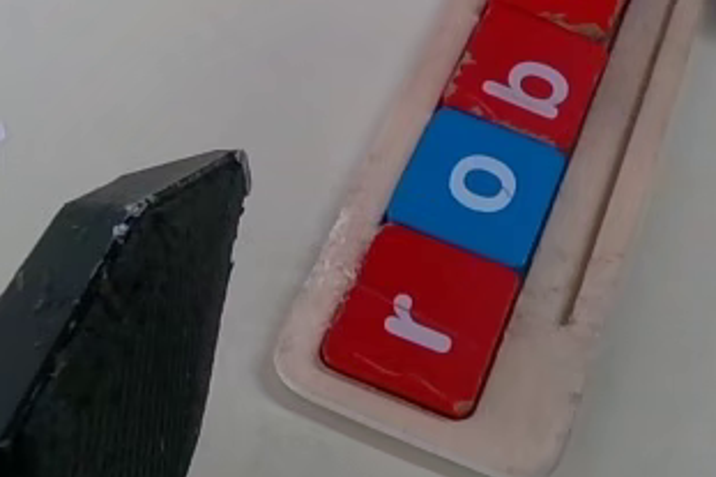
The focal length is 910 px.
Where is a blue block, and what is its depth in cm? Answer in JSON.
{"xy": [480, 185], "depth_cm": 19.7}
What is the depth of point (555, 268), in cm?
19.2
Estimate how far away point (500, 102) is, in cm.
21.0
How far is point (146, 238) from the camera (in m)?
0.075
